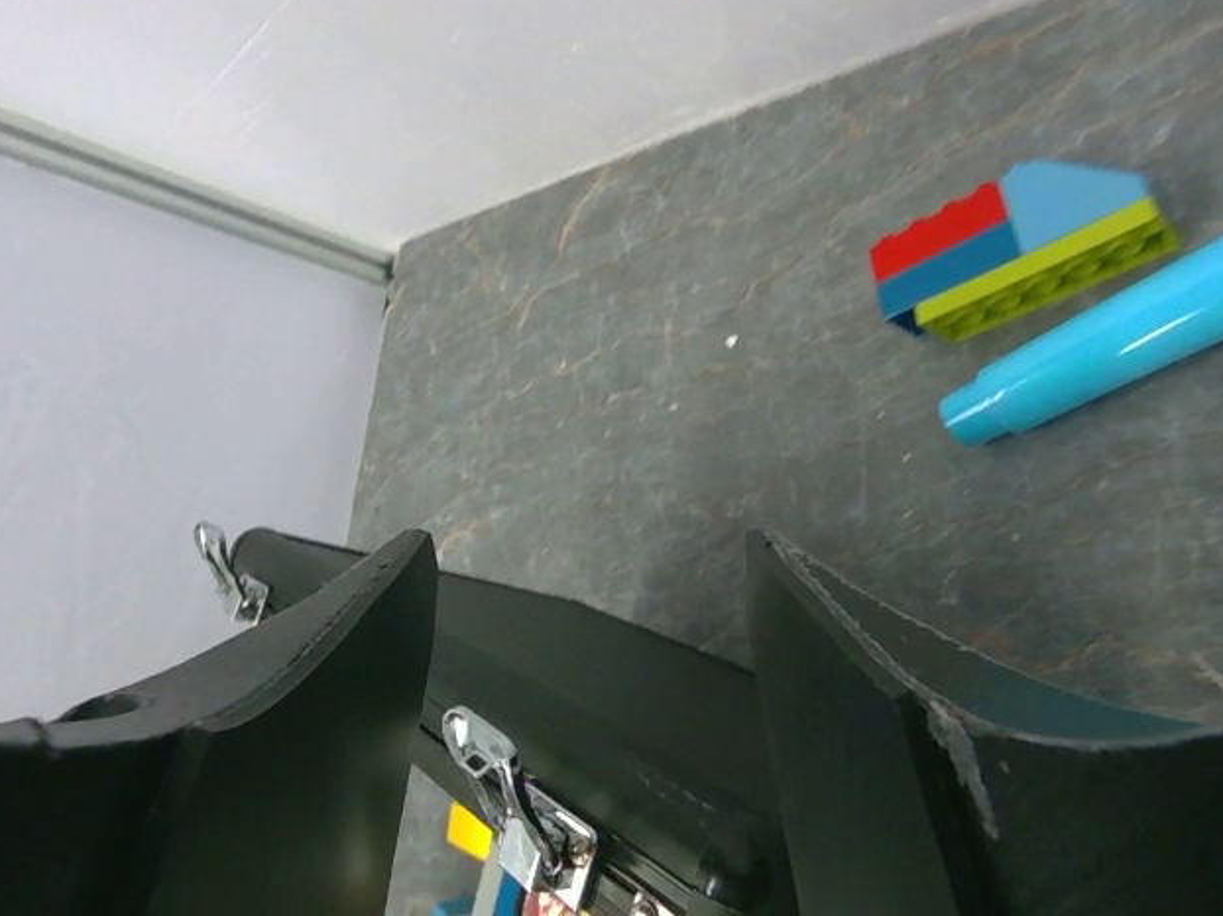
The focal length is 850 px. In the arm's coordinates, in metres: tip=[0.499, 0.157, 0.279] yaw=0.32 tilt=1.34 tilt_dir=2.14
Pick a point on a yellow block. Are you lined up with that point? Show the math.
Yellow block: at (1131, 236)
Where the gripper would land if lowered vertically: (1116, 653)
Offset right in the image ~ 0.042 m
Offset up in the image ~ 0.150 m
Image right, in the arm's axes = (cos(yaw), sin(yaw)) = (cos(0.32), sin(0.32)) = (0.949, 0.315)
Image up, in the arm's axes = (-sin(yaw), cos(yaw)) = (-0.315, 0.949)
Move = offset right * image right + offset up * image up = 0.042 * (0.949, 0.315) + 0.150 * (-0.315, 0.949) = (-0.007, 0.156) m
Target = tip + move = (0.499, 0.157) + (-0.007, 0.156) = (0.492, 0.313) m
Distance to move = sqrt((-0.007)**2 + 0.156**2) = 0.156 m
Lined up (within 0.02 m)? 0.156 >= 0.02, so no
